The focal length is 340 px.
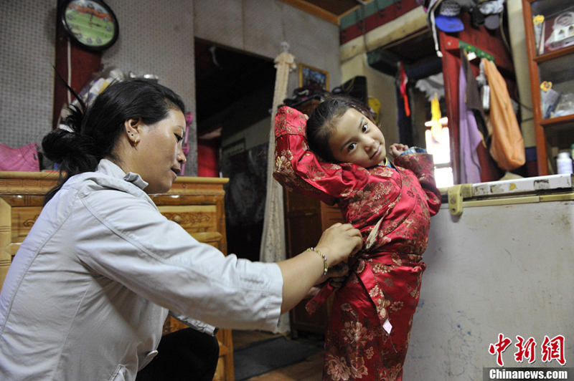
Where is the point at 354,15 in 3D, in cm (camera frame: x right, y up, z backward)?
(73, 192, -373)

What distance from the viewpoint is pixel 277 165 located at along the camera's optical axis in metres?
1.09

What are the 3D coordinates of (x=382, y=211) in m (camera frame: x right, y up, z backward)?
(0.30, -0.07, -1.07)

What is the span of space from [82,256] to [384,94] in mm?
3718

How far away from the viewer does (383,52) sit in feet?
11.8

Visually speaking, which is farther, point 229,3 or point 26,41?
point 229,3

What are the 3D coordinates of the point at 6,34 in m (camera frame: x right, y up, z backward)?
(-1.64, 0.91, -1.99)

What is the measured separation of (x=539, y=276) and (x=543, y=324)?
17 cm

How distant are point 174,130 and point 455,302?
1245mm

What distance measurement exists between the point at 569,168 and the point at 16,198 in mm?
3066

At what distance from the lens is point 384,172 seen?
1.13m

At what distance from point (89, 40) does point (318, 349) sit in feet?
8.92

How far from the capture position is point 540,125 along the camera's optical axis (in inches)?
91.7

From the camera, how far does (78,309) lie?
27.0 inches

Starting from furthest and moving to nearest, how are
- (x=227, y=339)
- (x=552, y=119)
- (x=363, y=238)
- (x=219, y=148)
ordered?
1. (x=219, y=148)
2. (x=552, y=119)
3. (x=227, y=339)
4. (x=363, y=238)

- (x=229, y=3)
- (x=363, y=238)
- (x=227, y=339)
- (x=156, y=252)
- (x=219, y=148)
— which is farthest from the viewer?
(x=219, y=148)

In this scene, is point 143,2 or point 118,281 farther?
point 143,2

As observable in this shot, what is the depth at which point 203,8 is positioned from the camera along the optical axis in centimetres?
283

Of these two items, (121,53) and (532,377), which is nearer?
(532,377)

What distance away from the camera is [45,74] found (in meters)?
2.09

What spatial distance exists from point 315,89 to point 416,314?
2049 millimetres

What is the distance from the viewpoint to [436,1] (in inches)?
97.7

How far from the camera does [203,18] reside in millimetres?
2824
